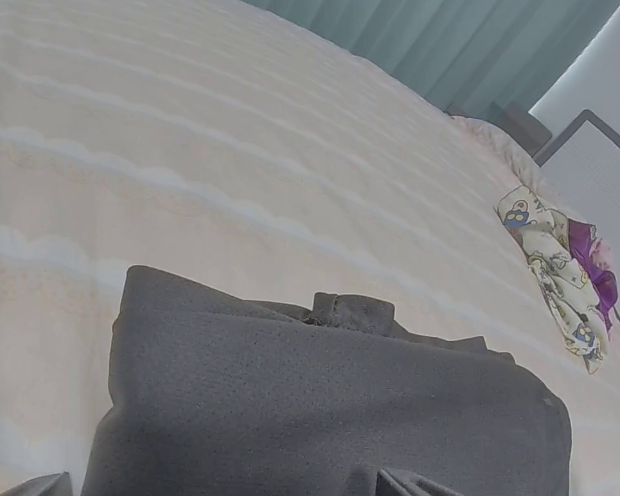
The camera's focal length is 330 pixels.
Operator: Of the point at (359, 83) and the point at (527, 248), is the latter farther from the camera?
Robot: no
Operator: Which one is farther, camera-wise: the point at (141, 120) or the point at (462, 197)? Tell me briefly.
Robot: Farther: the point at (462, 197)
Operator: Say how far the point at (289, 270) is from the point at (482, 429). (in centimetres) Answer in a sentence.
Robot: That's roughly 12.2 centimeters.
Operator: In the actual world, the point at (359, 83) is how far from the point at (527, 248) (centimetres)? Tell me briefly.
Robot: About 45.3 centimeters, straight-line.
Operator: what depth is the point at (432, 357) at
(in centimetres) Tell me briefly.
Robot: Approximately 13.9 centimeters.
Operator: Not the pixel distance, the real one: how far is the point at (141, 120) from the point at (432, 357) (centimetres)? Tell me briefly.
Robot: Looks like 21.9 centimeters.
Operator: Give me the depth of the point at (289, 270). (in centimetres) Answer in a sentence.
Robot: The point at (289, 270) sits about 17.6 centimeters away.
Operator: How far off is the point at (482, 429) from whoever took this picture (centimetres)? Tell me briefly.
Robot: Estimated at 13.7 centimeters.
